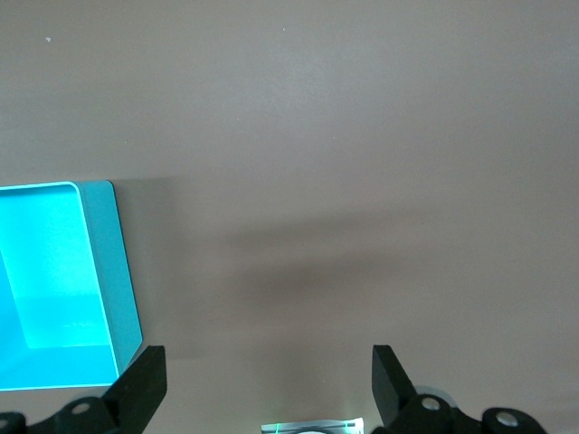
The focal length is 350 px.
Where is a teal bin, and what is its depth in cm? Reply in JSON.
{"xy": [71, 329], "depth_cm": 63.3}
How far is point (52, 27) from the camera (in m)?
0.514
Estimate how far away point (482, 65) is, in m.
0.507
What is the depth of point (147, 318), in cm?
62.7
